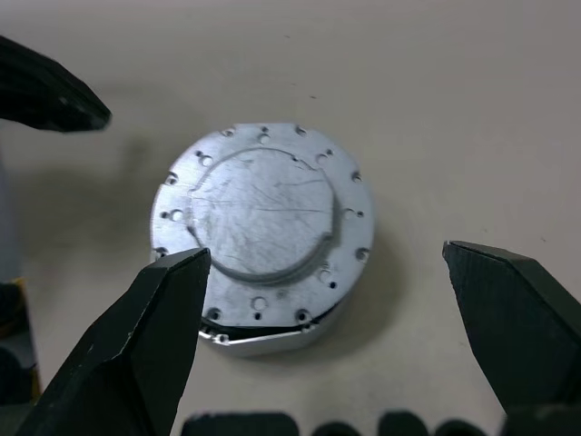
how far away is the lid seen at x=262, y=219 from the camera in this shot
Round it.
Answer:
14 centimeters
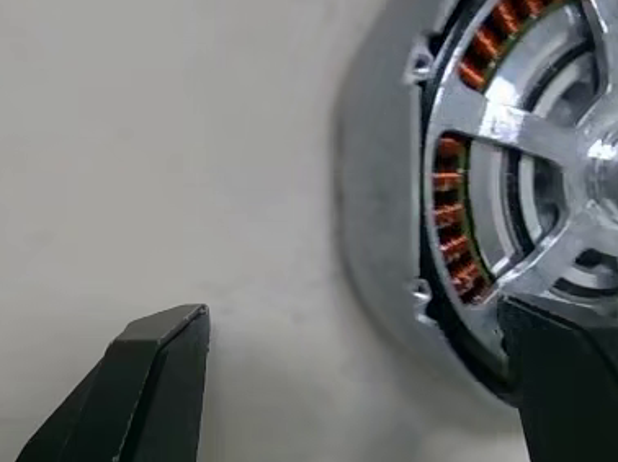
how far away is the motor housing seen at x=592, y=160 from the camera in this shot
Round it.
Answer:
11 centimeters
